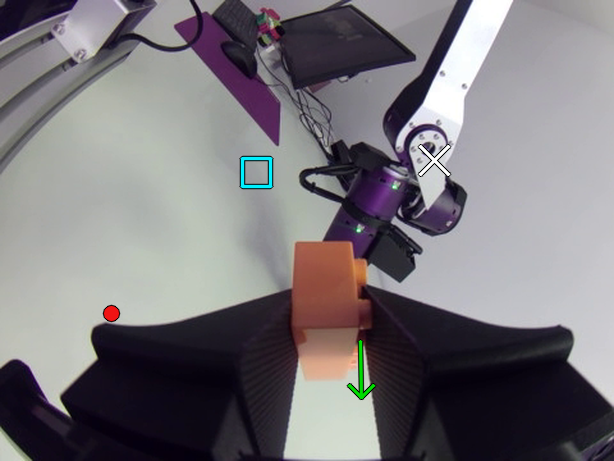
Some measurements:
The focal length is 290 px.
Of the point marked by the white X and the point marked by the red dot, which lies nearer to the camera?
Should be the point marked by the red dot.
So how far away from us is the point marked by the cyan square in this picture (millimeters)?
It's 479 mm away.
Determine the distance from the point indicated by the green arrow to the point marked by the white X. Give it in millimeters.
The distance is about 406 mm.
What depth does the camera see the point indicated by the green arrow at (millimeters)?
Its depth is about 441 mm.
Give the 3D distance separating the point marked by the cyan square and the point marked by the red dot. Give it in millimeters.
Straight line: 349 mm.
